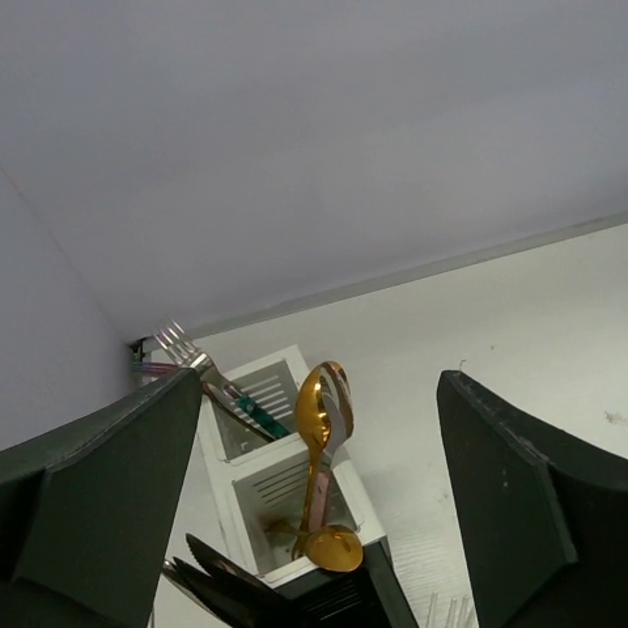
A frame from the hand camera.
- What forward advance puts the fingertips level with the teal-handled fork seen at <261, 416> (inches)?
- ~5.7 in.
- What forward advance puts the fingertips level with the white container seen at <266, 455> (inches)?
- ~3.6 in.
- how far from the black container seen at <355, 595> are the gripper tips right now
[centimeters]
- ~26.7 cm.
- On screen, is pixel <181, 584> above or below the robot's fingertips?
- Below.
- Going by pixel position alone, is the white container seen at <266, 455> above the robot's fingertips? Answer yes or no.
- No.
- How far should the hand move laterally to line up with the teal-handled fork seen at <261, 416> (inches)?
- Left 2.5 in.
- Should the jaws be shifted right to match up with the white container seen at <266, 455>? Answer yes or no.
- No.
